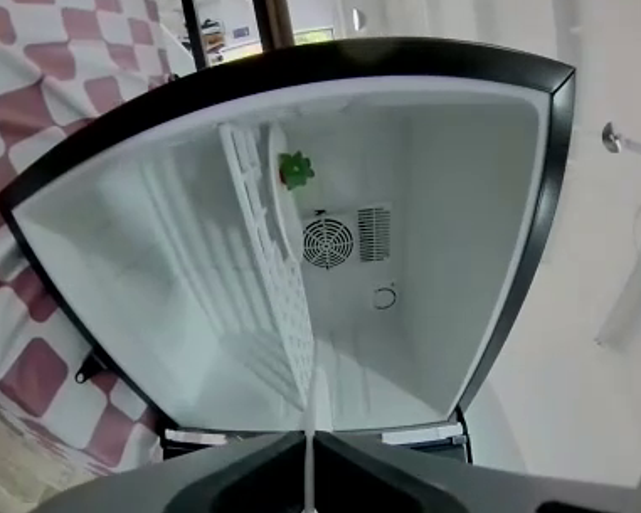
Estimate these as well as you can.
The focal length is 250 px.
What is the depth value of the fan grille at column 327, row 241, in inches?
14.9 in
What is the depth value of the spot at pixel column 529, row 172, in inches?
5.6 in
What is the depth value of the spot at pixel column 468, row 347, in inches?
9.1 in
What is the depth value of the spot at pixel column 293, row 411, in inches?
12.6 in
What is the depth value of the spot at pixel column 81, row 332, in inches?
8.6 in
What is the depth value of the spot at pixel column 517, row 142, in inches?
5.7 in
